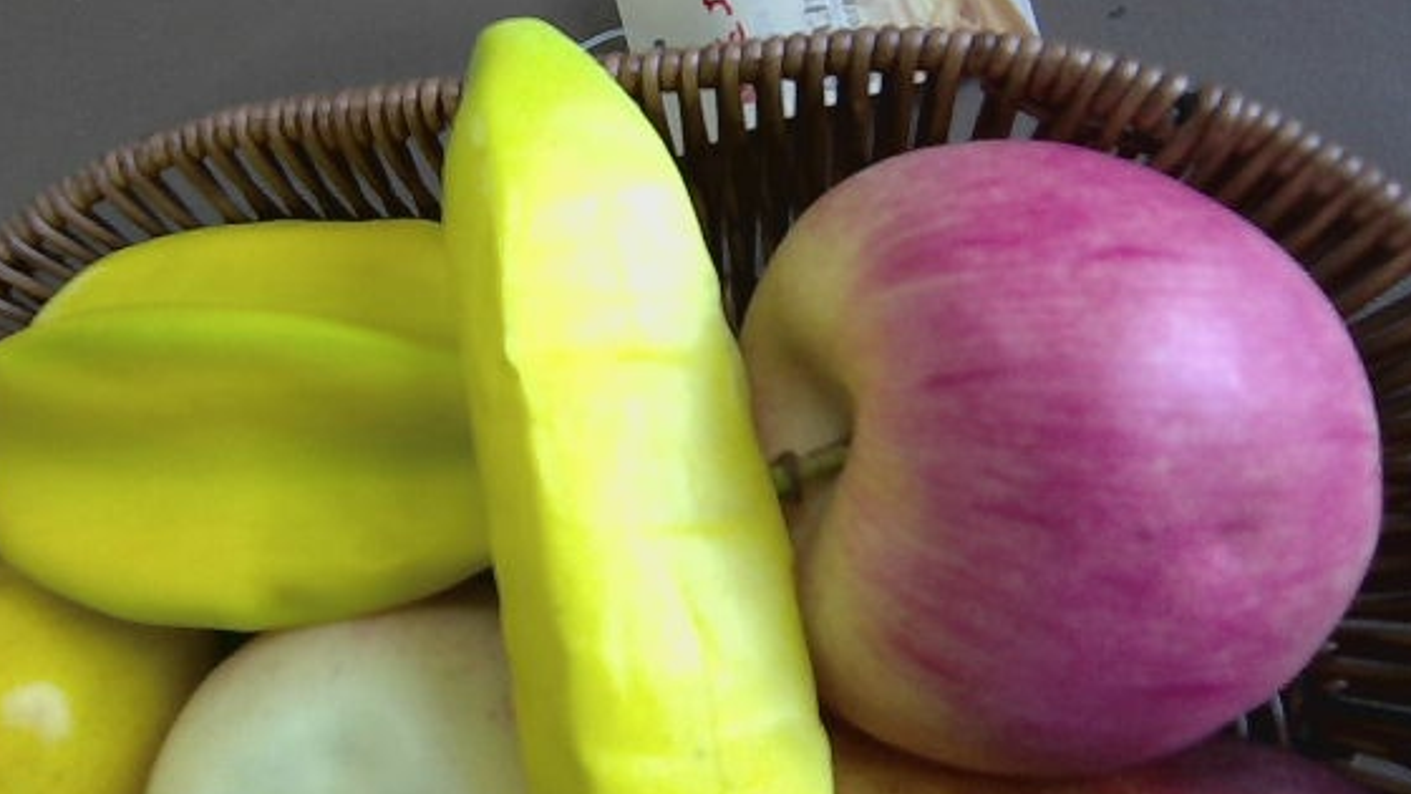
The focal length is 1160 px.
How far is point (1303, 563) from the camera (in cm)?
12.7
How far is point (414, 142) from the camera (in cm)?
20.1
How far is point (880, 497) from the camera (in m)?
0.134
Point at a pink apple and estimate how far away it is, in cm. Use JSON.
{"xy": [1089, 533], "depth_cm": 12.3}
